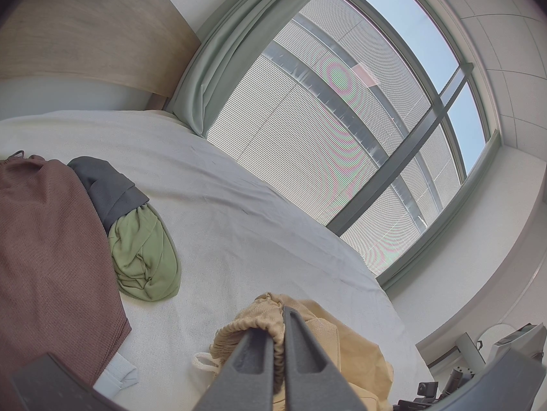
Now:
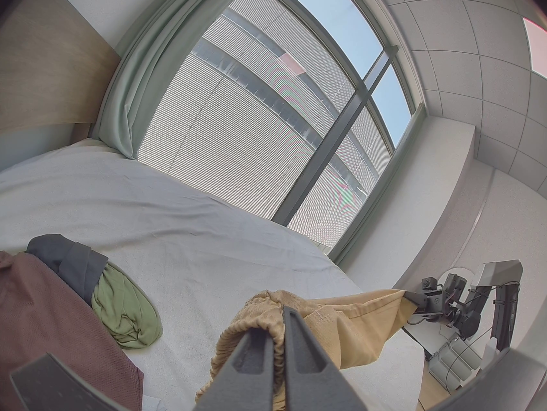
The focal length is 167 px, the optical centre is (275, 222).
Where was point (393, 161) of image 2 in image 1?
[462, 191]
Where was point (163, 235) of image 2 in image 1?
[214, 202]
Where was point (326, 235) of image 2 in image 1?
[377, 257]
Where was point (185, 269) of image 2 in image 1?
[227, 239]
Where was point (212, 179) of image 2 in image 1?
[274, 172]
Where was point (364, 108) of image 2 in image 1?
[438, 128]
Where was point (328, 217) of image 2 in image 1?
[385, 237]
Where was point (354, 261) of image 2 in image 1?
[403, 291]
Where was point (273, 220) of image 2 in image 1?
[327, 227]
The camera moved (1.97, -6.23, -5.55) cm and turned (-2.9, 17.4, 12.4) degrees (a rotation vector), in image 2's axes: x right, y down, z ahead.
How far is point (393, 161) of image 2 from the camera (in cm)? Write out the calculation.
In image 1: (462, 191)
Lens distortion: too large to triangulate
Estimated depth ≈ 183.2 cm
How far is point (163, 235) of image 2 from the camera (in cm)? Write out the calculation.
In image 1: (214, 202)
Lens distortion: too large to triangulate
Estimated depth ≈ 43.0 cm
